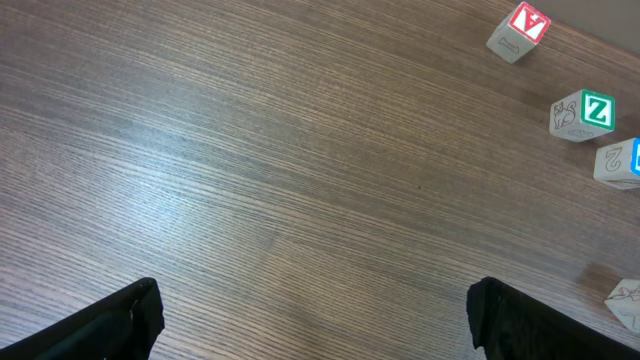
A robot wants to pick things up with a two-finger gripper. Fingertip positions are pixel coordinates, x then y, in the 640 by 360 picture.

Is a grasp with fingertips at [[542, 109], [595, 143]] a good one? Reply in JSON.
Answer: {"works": true}

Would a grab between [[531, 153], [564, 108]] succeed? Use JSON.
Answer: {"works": false, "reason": "finger_hits_object"}

